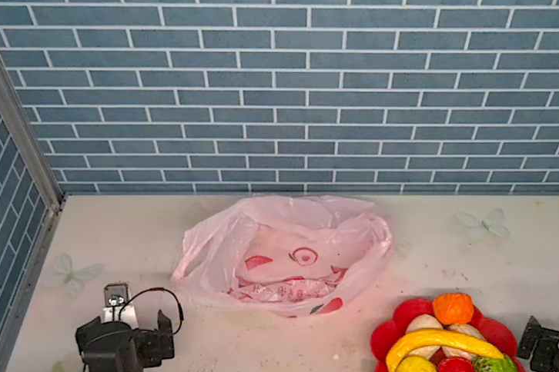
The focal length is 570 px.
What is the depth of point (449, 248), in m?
1.16
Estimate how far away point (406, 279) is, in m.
1.10
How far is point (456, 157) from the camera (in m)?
1.20
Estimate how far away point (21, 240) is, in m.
1.15
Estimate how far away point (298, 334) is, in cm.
102.1
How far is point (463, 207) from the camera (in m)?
1.23
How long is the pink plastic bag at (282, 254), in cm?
34.0
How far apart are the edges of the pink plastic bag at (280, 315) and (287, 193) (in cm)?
21.6
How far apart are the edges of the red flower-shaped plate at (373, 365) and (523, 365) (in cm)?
23.9
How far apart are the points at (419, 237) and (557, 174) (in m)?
0.35
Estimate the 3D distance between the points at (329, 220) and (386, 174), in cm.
22.5
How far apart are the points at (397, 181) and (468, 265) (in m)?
0.25
